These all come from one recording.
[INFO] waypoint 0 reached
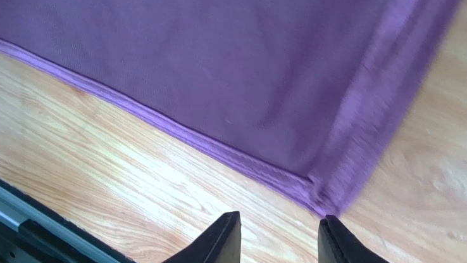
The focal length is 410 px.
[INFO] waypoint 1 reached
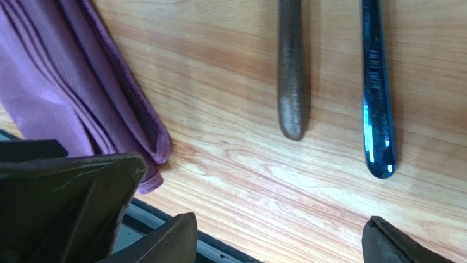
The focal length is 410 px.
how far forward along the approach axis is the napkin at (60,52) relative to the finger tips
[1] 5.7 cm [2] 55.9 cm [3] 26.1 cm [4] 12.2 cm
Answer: [4] 12.2 cm
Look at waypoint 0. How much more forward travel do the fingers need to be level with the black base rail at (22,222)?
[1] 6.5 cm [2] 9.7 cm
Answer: [2] 9.7 cm
